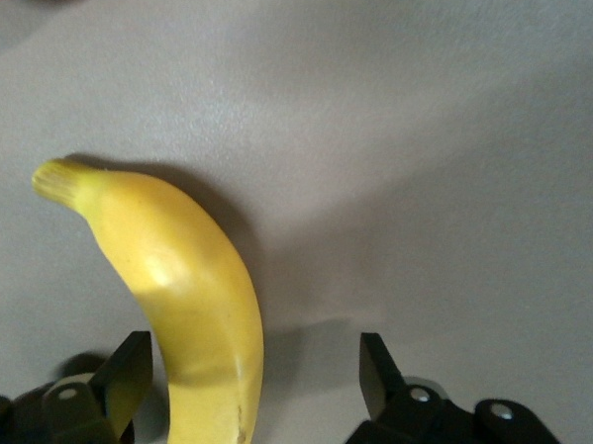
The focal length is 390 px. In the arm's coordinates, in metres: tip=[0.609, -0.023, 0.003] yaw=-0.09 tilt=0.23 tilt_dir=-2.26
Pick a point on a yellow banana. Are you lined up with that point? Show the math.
Yellow banana: at (177, 285)
Where the gripper would land: (255, 355)
Error right in the image ≈ -0.019 m
Error up in the image ≈ 0.045 m
Image right, in the arm's axes = (cos(yaw), sin(yaw)) = (cos(-0.09), sin(-0.09)) = (0.996, -0.090)
Image up, in the arm's axes = (-sin(yaw), cos(yaw)) = (0.090, 0.996)
Move = error right * image right + error up * image up = -0.019 * (0.996, -0.090) + 0.045 * (0.090, 0.996) = (-0.015, 0.047) m
Target = tip + move = (0.609, -0.023) + (-0.015, 0.047) = (0.594, 0.024) m
Length of the move = sqrt((-0.015)^2 + 0.047^2) = 0.049 m
Lined up (within 0.02 m)? 0.049 >= 0.02, so no
